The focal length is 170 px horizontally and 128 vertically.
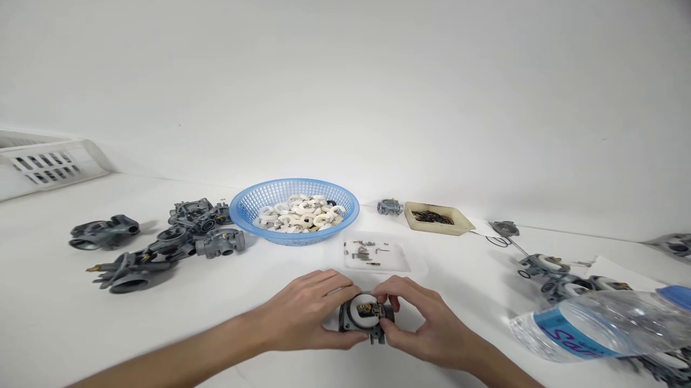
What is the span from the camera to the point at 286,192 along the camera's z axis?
19.85 inches

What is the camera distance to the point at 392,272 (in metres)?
0.35

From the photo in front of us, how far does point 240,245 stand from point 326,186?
0.28 m

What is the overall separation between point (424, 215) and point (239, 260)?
1.719 ft

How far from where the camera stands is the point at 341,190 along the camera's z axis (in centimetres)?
48.1

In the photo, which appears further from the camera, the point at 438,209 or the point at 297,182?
the point at 438,209

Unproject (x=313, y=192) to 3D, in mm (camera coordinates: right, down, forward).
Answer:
(-97, -1, 518)

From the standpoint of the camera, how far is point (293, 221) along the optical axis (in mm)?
384

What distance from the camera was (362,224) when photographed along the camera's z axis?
18.96 inches

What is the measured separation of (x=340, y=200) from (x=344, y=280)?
0.929 ft

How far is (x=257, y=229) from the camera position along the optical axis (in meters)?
0.30

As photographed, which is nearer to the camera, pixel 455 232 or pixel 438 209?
pixel 455 232

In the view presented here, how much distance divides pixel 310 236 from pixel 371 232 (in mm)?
201

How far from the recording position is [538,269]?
1.275 feet

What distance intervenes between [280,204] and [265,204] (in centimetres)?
3.8

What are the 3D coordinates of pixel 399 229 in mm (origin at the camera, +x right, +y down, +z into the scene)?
(162, 143, 490)

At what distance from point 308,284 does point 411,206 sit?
1.476 feet

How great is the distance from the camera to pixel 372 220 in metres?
0.51

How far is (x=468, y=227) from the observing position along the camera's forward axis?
478mm

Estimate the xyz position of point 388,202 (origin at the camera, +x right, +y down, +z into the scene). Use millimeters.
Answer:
(138, 40, 522)
